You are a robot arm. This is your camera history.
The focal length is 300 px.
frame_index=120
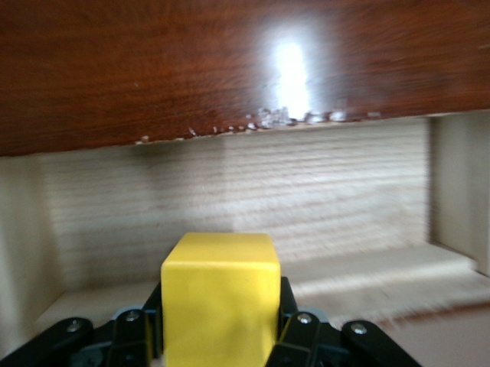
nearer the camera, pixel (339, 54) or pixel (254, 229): Pixel (339, 54)
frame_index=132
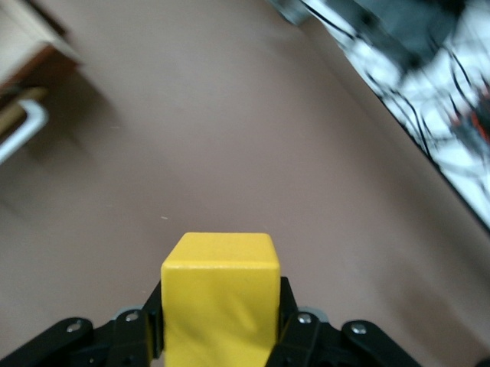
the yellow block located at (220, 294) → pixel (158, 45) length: 52.3 cm
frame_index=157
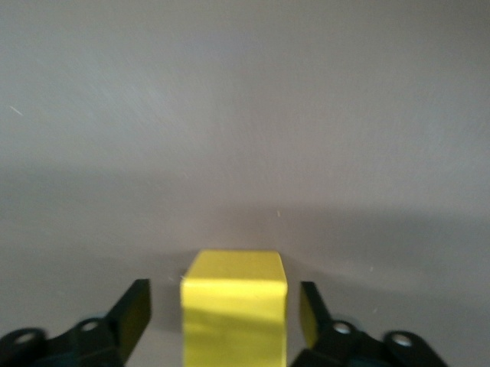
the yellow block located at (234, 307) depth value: 13.7 cm
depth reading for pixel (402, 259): 18.0 cm
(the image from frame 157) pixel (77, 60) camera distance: 17.9 cm
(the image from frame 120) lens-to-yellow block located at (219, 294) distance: 12.7 cm
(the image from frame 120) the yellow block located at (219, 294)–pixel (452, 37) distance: 16.5 cm
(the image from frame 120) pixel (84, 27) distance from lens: 12.5 cm
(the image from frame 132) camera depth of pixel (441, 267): 59.7 cm
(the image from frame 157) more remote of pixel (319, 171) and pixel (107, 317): Pixel (319, 171)
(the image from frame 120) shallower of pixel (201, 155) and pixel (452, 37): Pixel (452, 37)
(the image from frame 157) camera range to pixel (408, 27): 16.7 cm
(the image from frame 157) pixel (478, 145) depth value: 17.1 cm
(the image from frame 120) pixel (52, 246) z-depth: 21.2 cm
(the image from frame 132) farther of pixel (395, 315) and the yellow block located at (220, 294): Pixel (395, 315)
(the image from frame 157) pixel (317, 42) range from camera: 17.1 cm
